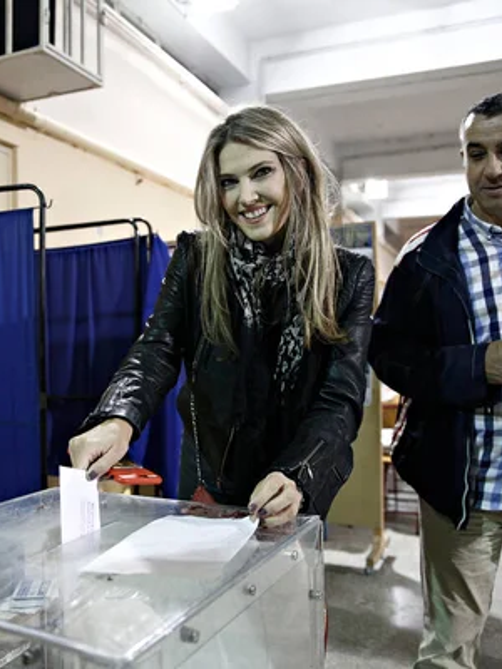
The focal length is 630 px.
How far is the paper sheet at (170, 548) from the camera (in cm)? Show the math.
Opposite edges: (96, 557), (253, 537)
True size ≈ 19.3 cm
Apparent size = √((253 - 96)² + (557 - 537)²) = 158 px
Depth = focal length · true size / apparent size = 630 · 19.3 / 158 = 77.0 cm
